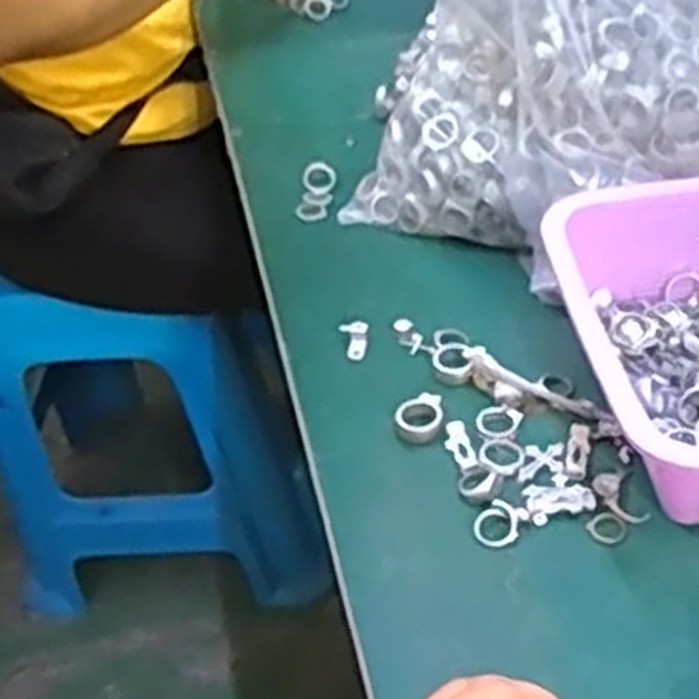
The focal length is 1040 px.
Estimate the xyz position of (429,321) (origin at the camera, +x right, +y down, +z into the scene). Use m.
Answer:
(0.050, -0.016, 0.649)

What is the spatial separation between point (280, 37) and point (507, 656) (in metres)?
0.684

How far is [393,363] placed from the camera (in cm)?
62.3

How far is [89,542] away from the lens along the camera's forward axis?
4.426 feet

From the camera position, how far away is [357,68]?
0.910m

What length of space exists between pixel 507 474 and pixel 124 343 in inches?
28.81

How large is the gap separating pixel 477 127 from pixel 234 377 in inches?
23.38

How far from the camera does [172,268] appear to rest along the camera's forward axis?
3.661ft

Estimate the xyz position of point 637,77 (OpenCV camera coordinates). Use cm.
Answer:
(17.7, -16.5, 64.6)

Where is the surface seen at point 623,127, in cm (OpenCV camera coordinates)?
(16.5, -13.1, 62.7)

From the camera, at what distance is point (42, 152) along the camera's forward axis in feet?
3.304

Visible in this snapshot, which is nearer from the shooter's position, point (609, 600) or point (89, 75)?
point (609, 600)

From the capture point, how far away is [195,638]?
1344 millimetres

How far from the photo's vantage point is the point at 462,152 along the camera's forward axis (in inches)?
26.76

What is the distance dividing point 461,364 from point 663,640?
0.695ft

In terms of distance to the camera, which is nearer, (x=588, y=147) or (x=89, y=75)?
(x=588, y=147)

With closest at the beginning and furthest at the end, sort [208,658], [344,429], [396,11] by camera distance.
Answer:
[344,429] < [396,11] < [208,658]

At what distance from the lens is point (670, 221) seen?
608 mm

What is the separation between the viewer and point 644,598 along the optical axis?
0.476 metres

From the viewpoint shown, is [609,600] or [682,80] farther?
[682,80]

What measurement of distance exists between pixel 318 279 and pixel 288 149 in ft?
0.511

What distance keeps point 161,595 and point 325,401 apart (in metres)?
0.882

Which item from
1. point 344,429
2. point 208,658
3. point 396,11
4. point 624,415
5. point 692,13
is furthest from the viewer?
point 208,658
